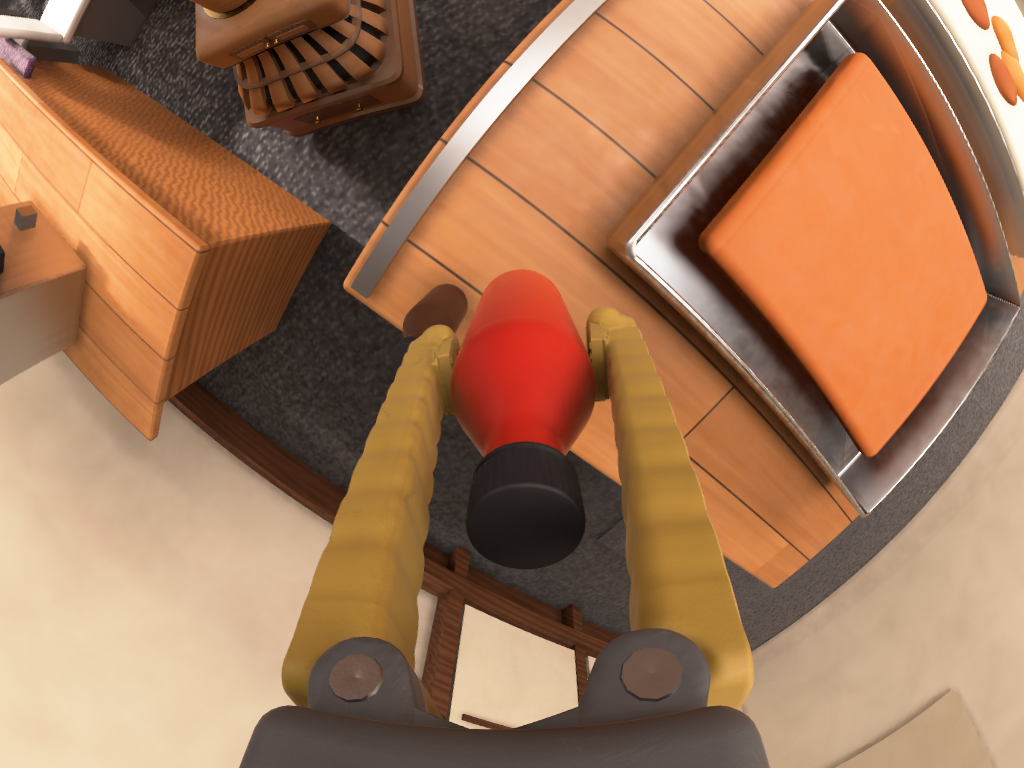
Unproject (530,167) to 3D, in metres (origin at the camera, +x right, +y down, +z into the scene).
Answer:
(0.024, -0.285, 0.512)

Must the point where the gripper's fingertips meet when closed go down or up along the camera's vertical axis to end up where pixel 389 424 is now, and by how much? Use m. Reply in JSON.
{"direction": "down", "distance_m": 0.031}

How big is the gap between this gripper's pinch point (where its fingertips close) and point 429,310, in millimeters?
250

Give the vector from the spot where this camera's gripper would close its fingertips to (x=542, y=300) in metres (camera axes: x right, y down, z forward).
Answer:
(0.010, -0.029, -0.001)

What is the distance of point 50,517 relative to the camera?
77.3cm

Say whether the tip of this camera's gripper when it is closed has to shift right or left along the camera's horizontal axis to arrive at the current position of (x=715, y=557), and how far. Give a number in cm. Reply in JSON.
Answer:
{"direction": "right", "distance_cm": 3.3}

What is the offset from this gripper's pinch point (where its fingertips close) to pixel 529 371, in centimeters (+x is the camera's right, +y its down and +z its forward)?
(0.0, 1.2, -7.0)

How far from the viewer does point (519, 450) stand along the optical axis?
122 millimetres

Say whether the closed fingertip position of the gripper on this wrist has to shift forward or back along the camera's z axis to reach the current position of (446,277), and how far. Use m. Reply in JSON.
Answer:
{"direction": "forward", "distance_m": 0.344}

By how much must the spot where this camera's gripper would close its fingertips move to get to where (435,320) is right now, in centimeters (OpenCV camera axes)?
(-8.8, -5.1, 21.5)

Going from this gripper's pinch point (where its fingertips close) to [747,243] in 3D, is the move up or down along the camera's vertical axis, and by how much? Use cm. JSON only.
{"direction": "up", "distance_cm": 15.3}

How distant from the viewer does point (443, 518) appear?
1913 millimetres

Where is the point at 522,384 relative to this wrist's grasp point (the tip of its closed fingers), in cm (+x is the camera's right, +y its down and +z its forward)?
(-0.3, 1.7, -7.5)

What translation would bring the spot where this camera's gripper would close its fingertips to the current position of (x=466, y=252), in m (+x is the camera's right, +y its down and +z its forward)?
(-0.069, -0.163, 0.329)

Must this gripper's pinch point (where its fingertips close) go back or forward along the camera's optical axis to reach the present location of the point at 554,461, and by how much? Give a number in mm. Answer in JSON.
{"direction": "back", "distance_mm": 113}

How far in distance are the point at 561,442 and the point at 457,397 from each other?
0.186ft

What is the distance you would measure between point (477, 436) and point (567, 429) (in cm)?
3.4

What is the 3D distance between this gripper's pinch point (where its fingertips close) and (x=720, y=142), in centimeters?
35.7

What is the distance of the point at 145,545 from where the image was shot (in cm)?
102.6

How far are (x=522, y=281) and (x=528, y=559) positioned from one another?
0.201 metres
